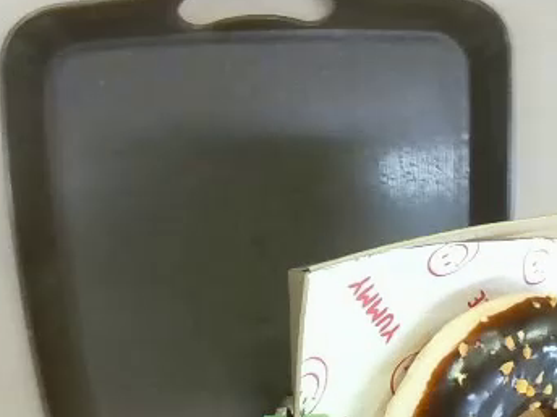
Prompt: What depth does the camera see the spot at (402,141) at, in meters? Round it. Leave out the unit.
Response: 0.34

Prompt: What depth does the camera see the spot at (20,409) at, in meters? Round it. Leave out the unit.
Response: 0.35

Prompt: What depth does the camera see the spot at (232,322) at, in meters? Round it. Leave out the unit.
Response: 0.35

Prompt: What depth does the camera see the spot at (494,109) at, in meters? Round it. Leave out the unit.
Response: 0.32

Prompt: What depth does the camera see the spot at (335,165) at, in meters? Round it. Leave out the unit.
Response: 0.34

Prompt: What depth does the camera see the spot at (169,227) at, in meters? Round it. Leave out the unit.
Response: 0.34

